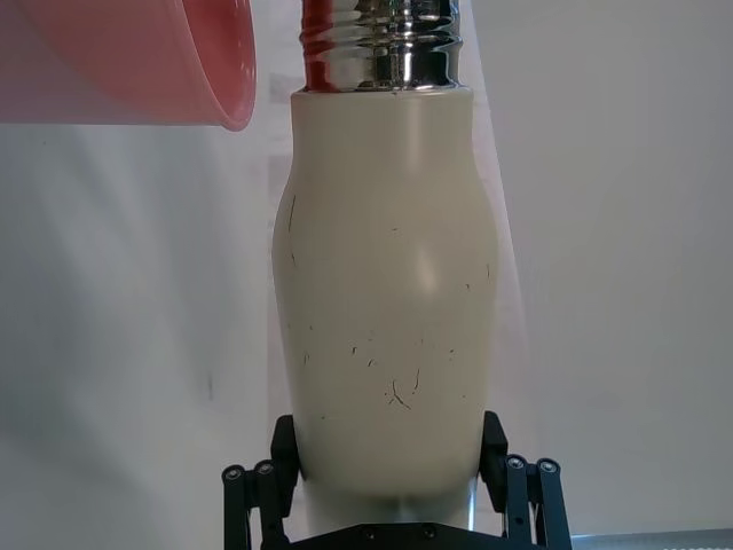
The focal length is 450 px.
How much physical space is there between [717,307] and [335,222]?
29.51 inches

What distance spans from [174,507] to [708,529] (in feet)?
2.505

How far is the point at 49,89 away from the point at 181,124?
29mm

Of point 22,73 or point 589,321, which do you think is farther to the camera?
point 589,321

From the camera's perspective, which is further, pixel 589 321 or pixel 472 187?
pixel 589 321

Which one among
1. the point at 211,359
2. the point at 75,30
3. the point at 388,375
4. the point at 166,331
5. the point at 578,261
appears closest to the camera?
the point at 75,30

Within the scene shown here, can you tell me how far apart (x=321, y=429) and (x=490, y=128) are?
0.600 meters

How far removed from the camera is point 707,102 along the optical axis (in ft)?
2.125

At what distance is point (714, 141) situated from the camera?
648 millimetres

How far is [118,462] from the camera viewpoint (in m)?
0.199

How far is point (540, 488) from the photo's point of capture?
0.457ft

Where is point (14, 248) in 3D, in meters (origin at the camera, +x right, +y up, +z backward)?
(-0.118, 0.011, -0.148)

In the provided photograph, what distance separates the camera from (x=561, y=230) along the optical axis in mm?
659

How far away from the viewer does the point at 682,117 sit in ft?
2.133

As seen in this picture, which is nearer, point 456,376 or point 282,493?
point 456,376

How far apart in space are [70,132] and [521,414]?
49.3 cm

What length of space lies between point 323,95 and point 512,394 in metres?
0.487

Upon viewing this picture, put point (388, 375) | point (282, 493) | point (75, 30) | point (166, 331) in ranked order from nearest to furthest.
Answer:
point (75, 30) < point (388, 375) < point (282, 493) < point (166, 331)

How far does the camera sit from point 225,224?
1.253ft

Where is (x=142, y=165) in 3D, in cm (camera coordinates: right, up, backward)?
(-12.3, 6.3, -24.3)

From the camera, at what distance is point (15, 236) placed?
14.9 centimetres

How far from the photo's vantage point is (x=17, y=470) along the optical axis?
143 millimetres

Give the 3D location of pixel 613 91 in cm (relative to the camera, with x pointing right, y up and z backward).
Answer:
(35.7, 28.1, -65.6)
